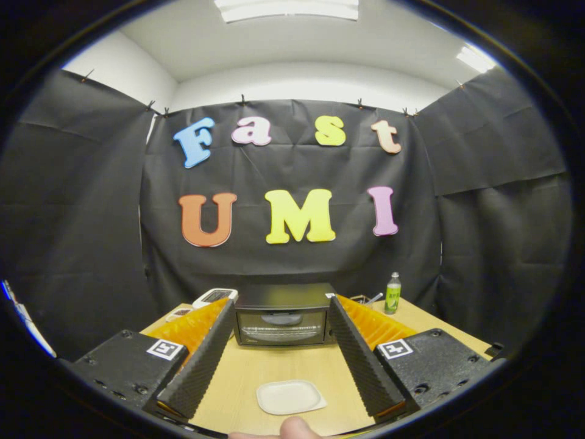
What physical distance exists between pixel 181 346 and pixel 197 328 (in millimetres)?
29

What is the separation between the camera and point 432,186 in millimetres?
1075

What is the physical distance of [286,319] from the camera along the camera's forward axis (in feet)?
1.516

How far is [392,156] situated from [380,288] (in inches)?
36.73

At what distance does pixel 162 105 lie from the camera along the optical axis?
3.347 ft

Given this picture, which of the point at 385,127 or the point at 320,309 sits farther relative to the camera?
the point at 385,127

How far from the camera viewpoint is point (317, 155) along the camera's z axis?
1090mm

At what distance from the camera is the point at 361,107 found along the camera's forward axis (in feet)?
3.998

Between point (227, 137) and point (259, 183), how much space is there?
1.368 ft

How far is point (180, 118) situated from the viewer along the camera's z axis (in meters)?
1.052

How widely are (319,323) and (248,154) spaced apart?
99.8 centimetres

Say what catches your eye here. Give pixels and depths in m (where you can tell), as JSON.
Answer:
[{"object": "light wooden table", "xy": [253, 372], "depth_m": 0.360}, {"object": "small white plate", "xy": [290, 396]}, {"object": "small green bottle", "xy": [392, 292], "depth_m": 0.665}, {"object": "toaster oven", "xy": [283, 316], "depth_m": 0.470}]

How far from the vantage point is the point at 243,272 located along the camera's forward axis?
89.0cm

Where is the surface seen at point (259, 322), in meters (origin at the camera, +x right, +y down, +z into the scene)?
(-0.090, 0.326, 0.480)

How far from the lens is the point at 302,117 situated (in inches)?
44.48

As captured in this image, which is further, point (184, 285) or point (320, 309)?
point (184, 285)

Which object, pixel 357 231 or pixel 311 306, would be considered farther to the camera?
pixel 357 231

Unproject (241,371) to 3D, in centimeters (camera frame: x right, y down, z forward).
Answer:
(-13.0, 45.6, 35.9)
